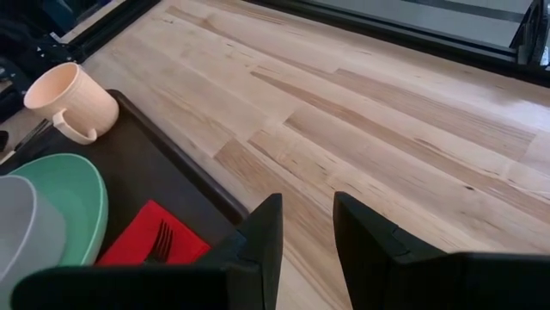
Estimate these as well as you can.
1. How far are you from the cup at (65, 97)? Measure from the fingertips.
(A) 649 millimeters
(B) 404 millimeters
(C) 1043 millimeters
(B)
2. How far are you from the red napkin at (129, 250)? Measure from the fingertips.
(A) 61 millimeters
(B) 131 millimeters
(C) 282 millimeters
(C)
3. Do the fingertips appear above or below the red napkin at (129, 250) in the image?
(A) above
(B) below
(A)
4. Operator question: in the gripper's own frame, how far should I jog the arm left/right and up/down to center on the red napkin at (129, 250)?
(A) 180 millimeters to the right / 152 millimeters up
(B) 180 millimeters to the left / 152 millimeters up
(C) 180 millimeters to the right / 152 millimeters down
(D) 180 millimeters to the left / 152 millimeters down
(D)
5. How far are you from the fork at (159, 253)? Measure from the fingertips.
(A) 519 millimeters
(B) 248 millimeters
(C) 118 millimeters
(B)
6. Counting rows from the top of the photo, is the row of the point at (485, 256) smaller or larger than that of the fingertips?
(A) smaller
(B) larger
(B)
